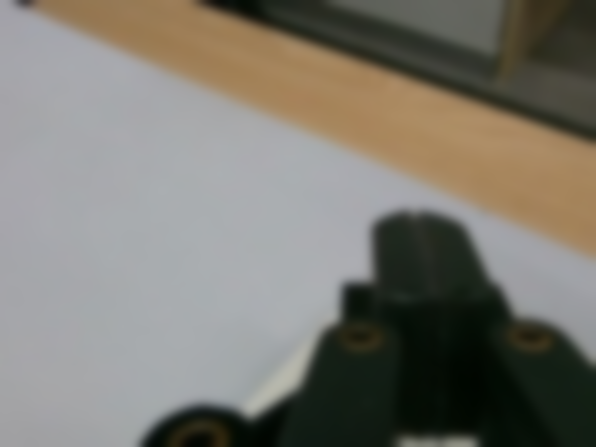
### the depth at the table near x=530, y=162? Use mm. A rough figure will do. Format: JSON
{"value_mm": 254}

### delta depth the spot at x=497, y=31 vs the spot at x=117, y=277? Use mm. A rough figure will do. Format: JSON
{"value_mm": 1023}

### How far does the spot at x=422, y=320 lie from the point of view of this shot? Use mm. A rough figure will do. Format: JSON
{"value_mm": 77}

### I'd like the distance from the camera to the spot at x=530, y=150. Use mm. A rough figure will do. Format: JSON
{"value_mm": 260}

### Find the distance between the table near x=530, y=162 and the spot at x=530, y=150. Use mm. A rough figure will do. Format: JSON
{"value_mm": 9}

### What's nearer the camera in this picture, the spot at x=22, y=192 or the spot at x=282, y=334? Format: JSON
{"value": "spot at x=282, y=334"}

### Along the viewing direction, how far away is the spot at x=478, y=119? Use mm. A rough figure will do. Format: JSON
{"value_mm": 282}

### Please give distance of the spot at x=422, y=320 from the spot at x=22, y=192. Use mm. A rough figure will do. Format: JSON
{"value_mm": 226}

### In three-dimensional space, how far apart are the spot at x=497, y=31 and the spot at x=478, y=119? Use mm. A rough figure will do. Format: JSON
{"value_mm": 1115}

